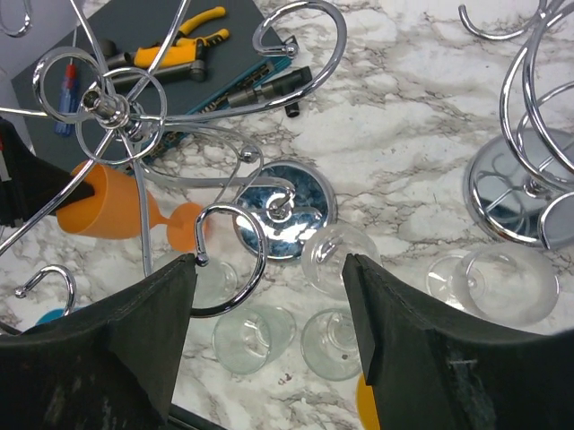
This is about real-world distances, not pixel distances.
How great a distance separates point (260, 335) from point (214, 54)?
41.2 cm

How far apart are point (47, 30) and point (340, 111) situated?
61.8 cm

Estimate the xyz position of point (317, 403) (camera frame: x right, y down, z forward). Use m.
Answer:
(0.034, 0.235, 0.441)

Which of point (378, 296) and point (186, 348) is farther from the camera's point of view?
point (186, 348)

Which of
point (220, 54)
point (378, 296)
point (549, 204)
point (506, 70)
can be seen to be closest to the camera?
point (378, 296)

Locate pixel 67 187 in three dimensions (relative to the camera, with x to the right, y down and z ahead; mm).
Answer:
(-223, -30, 350)

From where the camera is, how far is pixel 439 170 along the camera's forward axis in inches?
17.67

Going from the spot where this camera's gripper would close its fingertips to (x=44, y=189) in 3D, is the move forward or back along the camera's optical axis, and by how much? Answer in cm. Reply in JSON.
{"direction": "forward", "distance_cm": 21.3}

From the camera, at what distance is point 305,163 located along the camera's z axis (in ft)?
1.64

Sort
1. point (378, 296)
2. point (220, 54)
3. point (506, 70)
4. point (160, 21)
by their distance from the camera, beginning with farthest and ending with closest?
point (160, 21) → point (220, 54) → point (506, 70) → point (378, 296)

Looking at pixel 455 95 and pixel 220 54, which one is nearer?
pixel 455 95

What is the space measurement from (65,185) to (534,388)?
1.434 feet

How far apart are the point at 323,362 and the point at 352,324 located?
0.202ft

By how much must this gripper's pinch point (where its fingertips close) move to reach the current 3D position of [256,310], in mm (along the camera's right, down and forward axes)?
(-39, 108, 332)

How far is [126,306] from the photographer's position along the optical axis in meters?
0.09

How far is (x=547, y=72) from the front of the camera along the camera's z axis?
1.421 ft

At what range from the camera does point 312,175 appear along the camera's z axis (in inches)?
18.84

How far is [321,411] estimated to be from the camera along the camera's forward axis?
437 mm

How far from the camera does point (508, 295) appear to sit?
401 millimetres

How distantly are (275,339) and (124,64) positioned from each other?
47.7 centimetres

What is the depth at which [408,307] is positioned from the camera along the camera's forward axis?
8.9cm

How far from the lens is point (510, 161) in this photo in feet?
1.35

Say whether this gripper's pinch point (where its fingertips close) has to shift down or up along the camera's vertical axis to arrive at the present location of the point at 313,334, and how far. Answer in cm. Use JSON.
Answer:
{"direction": "down", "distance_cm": 13.2}

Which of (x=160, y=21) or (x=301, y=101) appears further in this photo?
(x=160, y=21)

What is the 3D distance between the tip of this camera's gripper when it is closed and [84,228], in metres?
0.30

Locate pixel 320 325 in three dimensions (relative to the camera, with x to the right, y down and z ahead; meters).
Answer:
(0.040, 0.140, 0.453)

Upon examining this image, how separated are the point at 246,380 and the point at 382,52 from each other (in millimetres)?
494
